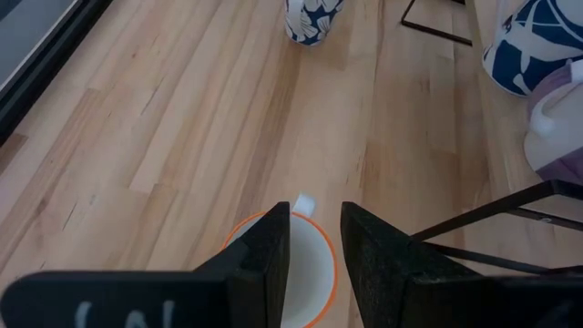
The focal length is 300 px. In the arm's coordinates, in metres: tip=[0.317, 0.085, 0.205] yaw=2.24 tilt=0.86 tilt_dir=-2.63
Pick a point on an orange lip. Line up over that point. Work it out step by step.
Orange lip: at (334, 286)
Where the gripper would land: (268, 287)
Error right in the picture: about 0.038 m
Error up in the picture: about -0.010 m
Picture right, in the arm's axes = (cos(yaw), sin(yaw)) = (cos(2.24), sin(2.24)) = (-0.620, 0.784)
Picture up, in the arm's axes = (-sin(yaw), cos(yaw)) = (-0.784, -0.620)
Move = error right * picture right + error up * picture up = 0.038 * (-0.620, 0.784) + (-0.010) * (-0.784, -0.620) = (-0.016, 0.036) m
Target = tip + move = (0.317, 0.085) + (-0.016, 0.036) = (0.301, 0.121) m
Distance to move = sqrt((-0.016)^2 + 0.036^2) = 0.039 m
Lined up to begin with (within 0.02 m)? 0.039 >= 0.02, so no
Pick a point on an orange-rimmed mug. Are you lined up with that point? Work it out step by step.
Orange-rimmed mug: at (312, 274)
Where the gripper would land: (268, 287)
Error right in the picture: about 0.023 m
Error up in the picture: about -0.002 m
Picture right, in the arm's axes = (cos(yaw), sin(yaw)) = (cos(2.24), sin(2.24)) = (-0.620, 0.784)
Picture up, in the arm's axes = (-sin(yaw), cos(yaw)) = (-0.784, -0.620)
Move = error right * picture right + error up * picture up = 0.023 * (-0.620, 0.784) + (-0.002) * (-0.784, -0.620) = (-0.013, 0.019) m
Target = tip + move = (0.317, 0.085) + (-0.013, 0.019) = (0.304, 0.104) m
Distance to move = sqrt((-0.013)^2 + 0.019^2) = 0.023 m
Lined up (within 0.02 m)? 0.023 >= 0.02, so no
